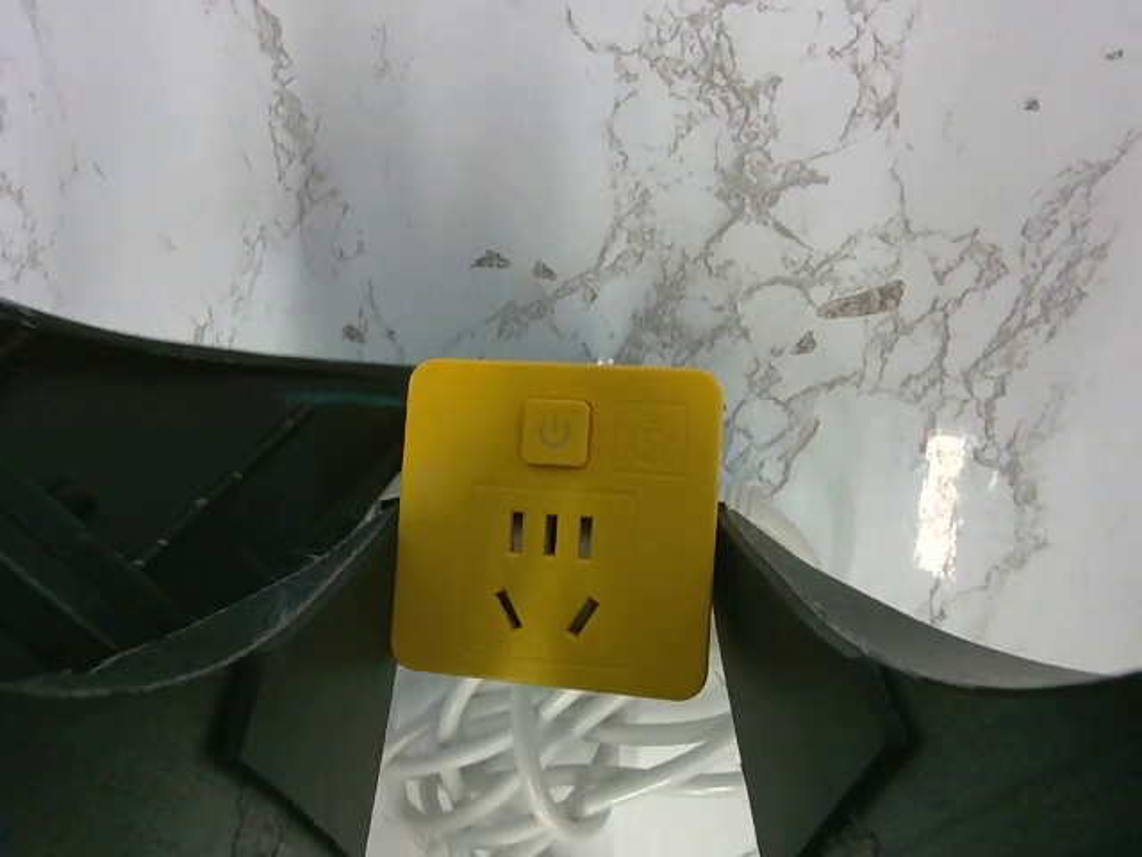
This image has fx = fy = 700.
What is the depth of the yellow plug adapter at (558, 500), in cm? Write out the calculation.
Actual size: about 5.7 cm
Opposite edges: (547, 684), (567, 365)
Size in pixels = sqrt((567 - 547)^2 + (684 - 365)^2) = 320 px
Depth = focal length * actual size / size in pixels = 700 * 5.7 / 320 = 12.5 cm
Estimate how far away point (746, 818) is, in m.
0.251
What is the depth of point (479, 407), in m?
0.127
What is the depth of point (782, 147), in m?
0.221
